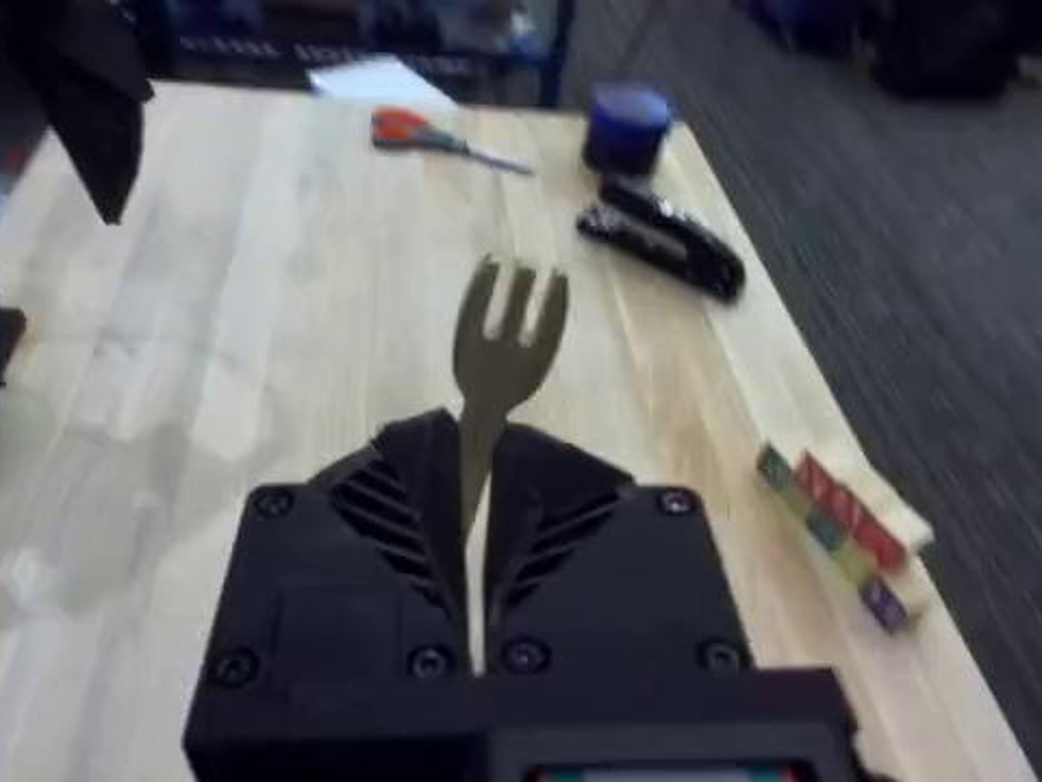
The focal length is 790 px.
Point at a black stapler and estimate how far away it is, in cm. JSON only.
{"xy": [643, 226], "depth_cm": 81.8}
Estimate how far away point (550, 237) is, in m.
0.838
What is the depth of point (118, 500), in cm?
54.5
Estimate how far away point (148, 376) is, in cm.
63.0
